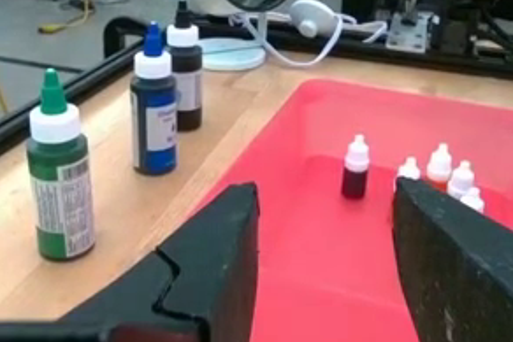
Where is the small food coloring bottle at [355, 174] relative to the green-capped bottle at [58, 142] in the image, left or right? right
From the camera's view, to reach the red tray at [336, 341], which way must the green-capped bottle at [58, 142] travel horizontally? right
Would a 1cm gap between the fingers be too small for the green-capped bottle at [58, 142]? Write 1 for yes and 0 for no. 1
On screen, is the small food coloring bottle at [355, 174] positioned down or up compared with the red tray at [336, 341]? up
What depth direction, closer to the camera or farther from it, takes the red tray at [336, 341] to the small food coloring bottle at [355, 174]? farther
